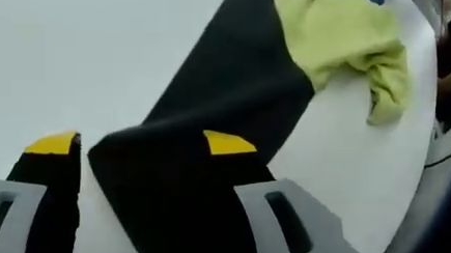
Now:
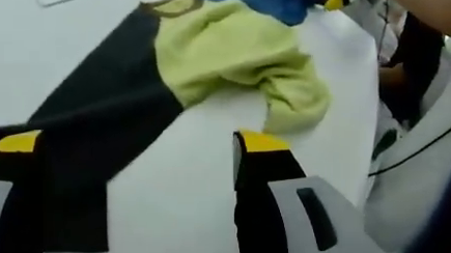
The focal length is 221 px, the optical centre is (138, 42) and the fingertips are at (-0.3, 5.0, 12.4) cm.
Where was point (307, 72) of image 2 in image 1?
[401, 62]
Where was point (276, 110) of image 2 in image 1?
[383, 100]
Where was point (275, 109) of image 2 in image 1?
[383, 99]
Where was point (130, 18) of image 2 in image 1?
out of view
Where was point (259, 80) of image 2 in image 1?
[369, 67]
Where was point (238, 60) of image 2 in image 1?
[361, 45]
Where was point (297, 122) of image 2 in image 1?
[392, 114]
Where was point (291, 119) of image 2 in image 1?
[391, 111]
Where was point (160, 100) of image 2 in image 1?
[296, 85]
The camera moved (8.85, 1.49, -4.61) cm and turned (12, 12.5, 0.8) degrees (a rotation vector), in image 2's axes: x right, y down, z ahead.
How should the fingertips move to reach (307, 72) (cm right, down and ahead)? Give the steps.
Match in image 1: (401, 62)
Lens distortion: noticeable, but triangulation still works here
With the camera's turn undone = (401, 62) rotated by (-12, -12.5, -0.8) degrees = (314, 99)
Disparity in y = 99 - 72 = 27 px
Pixels from centre = 99 - 42 = 57 px
Depth = (focal length · move down - pixels from centre · move ahead) / disparity = (221 · 1.49 - 57 · (-4.61)) / 27 = (329.29 - (-262.77)) / 27 = 592.06 / 27 = 21.9 cm
Right of the camera ≈ 21.6 cm
Down from the camera ≈ 3.7 cm
From the fingertips = (right, down, depth) - fingertips = (21.6, 3.7, 21.9) - (-0.3, 5.0, 12.4) = (21.9, -1.3, 9.5) cm
Between the fingers? no
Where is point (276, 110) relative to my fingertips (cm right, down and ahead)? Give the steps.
Match in image 1: (383, 100)
Lens distortion: too large to triangulate
Estimated depth ≈ 19.9 cm
Right of the camera ≈ 15.1 cm
Down from the camera ≈ 7.4 cm
From the fingertips = (right, down, depth) - fingertips = (15.1, 7.4, 19.9) - (-0.3, 5.0, 12.4) = (15.4, 2.4, 7.5) cm
Between the fingers? no
